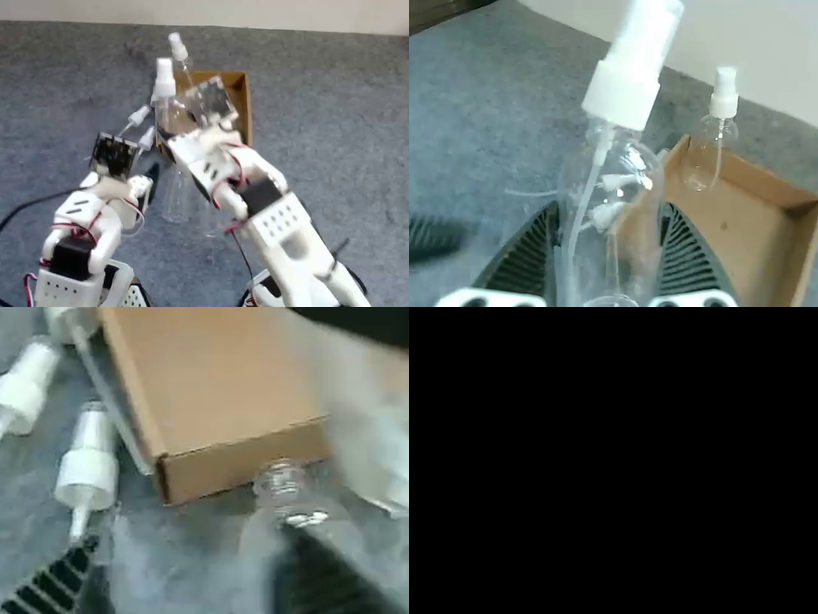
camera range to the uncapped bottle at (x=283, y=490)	25.2 cm
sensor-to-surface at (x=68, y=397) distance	30.3 cm
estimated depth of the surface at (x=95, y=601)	11.7 cm
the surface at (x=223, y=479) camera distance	26.6 cm
